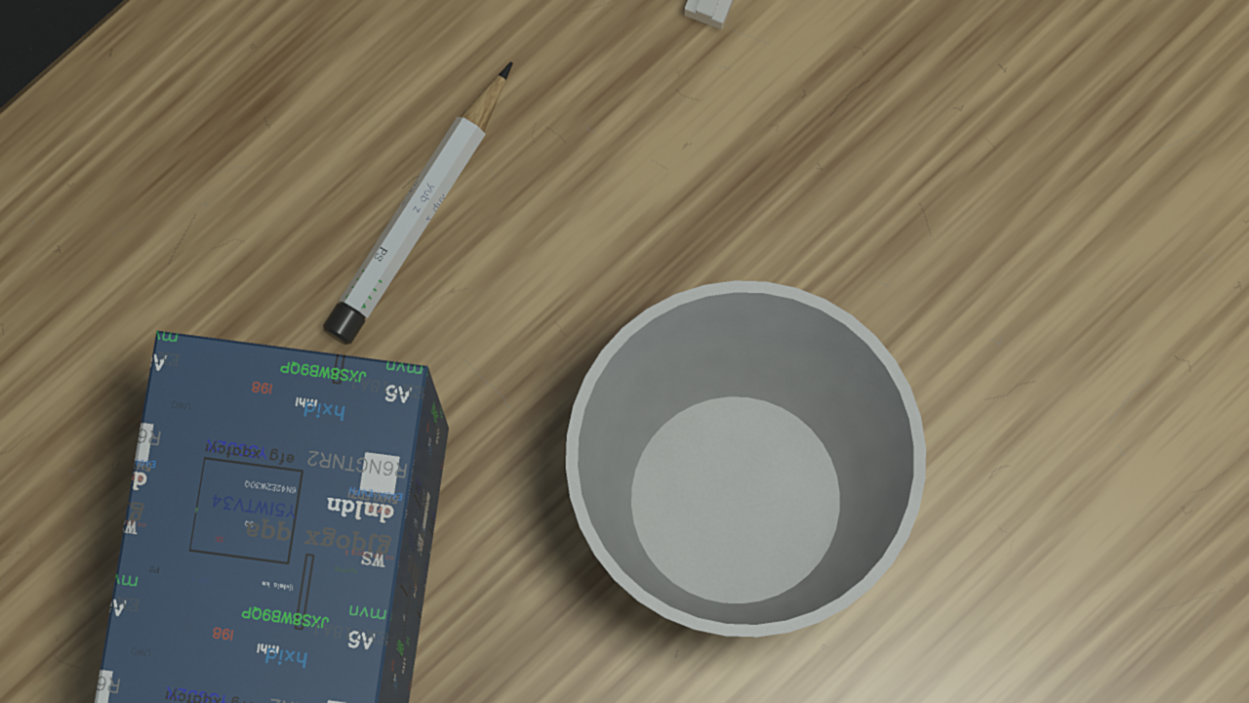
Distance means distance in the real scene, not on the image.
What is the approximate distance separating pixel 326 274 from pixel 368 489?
0.121m

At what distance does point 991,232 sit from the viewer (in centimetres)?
86.0

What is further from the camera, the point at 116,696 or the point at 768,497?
the point at 768,497

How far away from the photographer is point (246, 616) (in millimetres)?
746

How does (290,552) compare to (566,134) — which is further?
(566,134)

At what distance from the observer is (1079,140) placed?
2.838 ft

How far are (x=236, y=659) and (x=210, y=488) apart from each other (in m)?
0.043

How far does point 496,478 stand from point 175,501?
12.1 centimetres

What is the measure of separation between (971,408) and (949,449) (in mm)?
13

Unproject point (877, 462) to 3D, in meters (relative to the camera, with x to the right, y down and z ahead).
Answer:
(0.066, 0.029, 0.802)

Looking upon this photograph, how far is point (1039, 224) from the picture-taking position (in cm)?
86.0

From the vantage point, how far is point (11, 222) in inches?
33.89

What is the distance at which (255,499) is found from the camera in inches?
29.57

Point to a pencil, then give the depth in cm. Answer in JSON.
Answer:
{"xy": [413, 215], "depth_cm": 85.2}

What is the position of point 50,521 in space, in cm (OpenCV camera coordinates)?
(-15.8, 4.7, 84.4)

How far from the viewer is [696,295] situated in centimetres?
77.7

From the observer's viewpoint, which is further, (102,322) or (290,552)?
(102,322)

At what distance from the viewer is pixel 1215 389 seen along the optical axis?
0.851 meters
